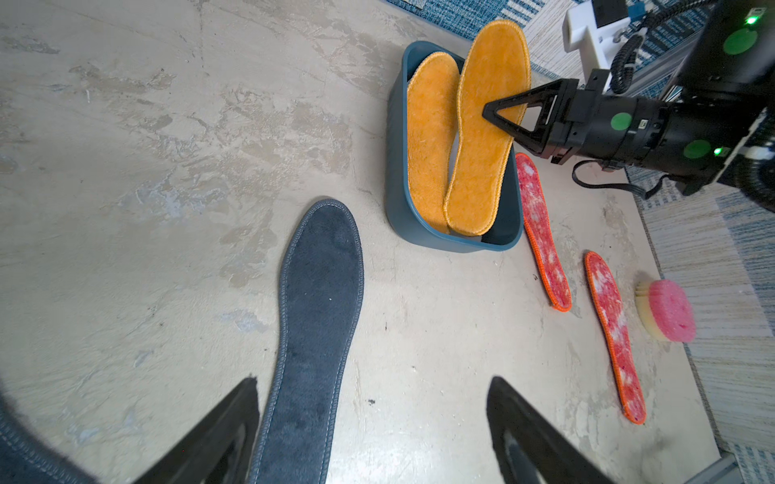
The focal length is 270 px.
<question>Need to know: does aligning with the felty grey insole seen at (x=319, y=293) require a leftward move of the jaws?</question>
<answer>yes</answer>
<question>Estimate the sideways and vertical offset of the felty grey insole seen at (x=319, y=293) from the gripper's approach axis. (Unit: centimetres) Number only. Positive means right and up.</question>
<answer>-5.3, -7.5</answer>
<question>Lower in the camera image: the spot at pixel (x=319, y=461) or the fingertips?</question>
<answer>the spot at pixel (x=319, y=461)</answer>
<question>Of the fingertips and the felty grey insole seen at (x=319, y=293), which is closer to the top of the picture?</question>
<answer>the felty grey insole seen at (x=319, y=293)</answer>
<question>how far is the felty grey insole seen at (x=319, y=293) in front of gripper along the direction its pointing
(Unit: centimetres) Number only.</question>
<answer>14.5</answer>
